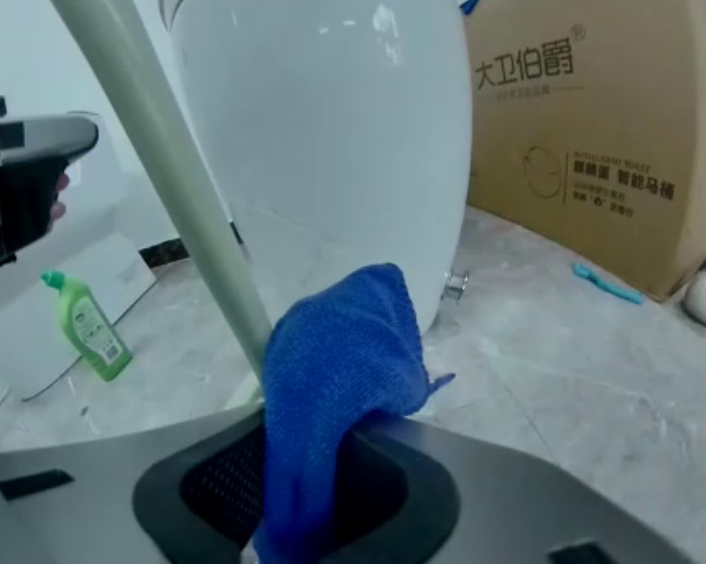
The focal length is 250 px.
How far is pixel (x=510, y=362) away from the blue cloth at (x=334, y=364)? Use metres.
The distance is about 0.310 m.
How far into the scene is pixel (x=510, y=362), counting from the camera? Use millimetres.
It's 298 mm away.
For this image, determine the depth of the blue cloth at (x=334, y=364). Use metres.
Close to 0.086 m.
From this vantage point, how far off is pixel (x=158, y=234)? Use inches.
I'd say 31.3 in.
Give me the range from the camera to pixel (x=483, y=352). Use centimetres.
32.0 cm.
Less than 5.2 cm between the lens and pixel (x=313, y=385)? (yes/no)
no
